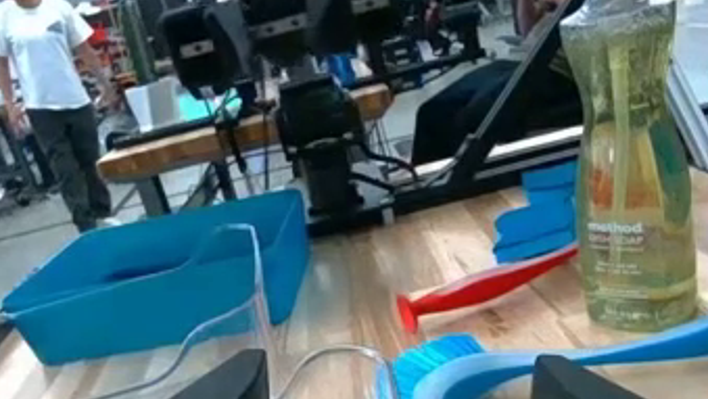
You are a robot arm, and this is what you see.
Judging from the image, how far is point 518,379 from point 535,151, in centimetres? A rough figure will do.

~45cm

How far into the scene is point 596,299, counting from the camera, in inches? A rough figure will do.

~18in

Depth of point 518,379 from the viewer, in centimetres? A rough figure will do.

~42cm

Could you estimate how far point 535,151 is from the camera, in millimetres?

~822mm

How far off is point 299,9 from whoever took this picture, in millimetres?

~554mm

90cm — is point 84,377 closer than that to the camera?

yes

